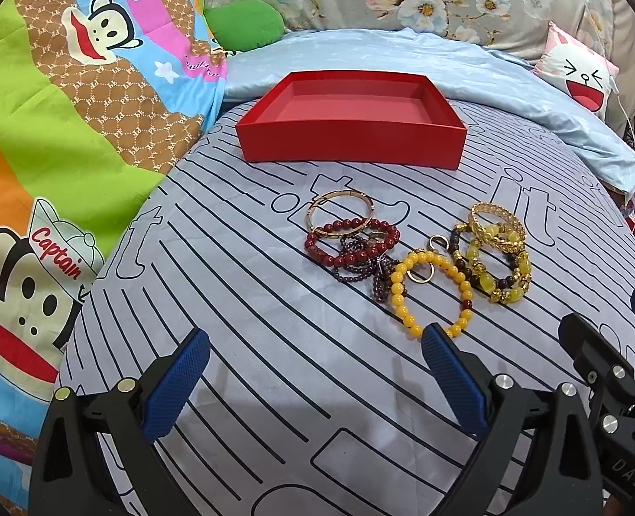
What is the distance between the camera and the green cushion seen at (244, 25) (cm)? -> roughly 68.2 centimeters
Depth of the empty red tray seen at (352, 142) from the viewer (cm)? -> roughly 24.9 centimeters
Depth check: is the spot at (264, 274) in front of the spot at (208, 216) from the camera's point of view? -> yep
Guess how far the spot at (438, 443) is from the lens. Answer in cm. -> roughly 10.9 centimeters
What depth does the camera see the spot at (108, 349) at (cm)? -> roughly 15.3 centimeters
